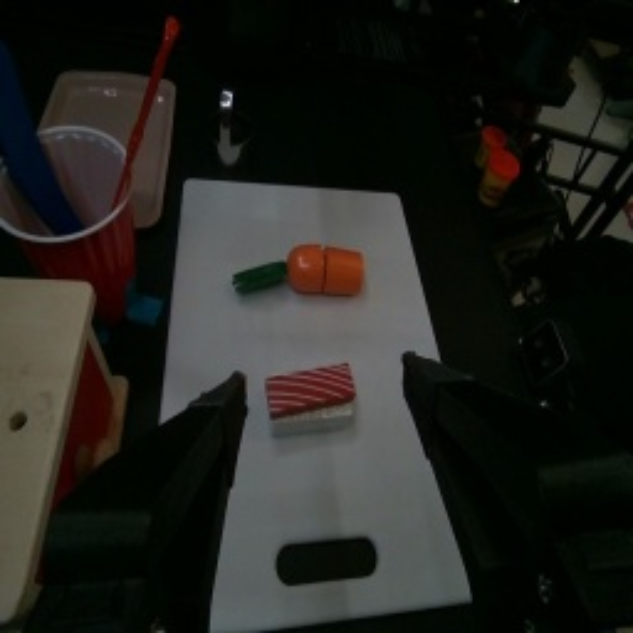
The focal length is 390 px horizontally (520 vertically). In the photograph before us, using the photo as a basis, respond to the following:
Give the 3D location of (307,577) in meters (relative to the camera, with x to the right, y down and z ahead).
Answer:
(-0.007, 0.140, 0.280)

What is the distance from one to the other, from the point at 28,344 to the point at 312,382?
0.189 metres

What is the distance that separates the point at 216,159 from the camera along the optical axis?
44.5 centimetres

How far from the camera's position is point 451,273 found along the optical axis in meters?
0.432

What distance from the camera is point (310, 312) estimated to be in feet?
1.244

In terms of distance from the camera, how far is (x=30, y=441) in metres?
0.197

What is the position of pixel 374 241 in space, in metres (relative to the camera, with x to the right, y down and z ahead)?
(0.063, -0.066, 0.434)

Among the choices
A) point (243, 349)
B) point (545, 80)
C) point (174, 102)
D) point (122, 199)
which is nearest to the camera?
point (122, 199)

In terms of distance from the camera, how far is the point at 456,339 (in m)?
0.393

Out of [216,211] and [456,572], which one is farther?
[216,211]

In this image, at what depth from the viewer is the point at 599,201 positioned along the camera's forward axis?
46.42 inches

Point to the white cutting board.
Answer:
[372, 532]

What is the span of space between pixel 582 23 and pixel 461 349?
1.554ft

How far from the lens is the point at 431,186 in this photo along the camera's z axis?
1.611 ft

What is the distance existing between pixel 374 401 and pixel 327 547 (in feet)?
0.338

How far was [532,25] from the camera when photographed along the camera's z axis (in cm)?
58.3

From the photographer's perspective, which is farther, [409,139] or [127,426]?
[409,139]

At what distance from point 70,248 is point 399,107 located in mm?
451

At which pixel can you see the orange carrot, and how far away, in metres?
[327, 265], 0.365 metres
